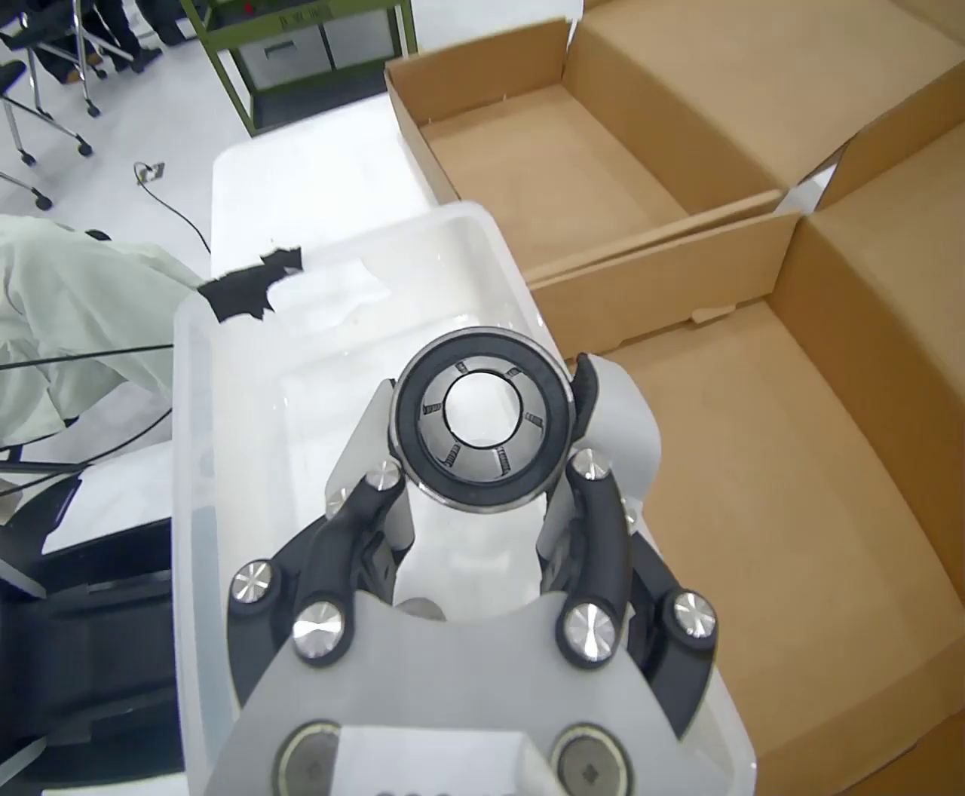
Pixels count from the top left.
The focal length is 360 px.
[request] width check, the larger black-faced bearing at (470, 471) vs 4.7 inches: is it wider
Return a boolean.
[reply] False
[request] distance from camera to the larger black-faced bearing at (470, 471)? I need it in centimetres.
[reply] 10.0 centimetres.
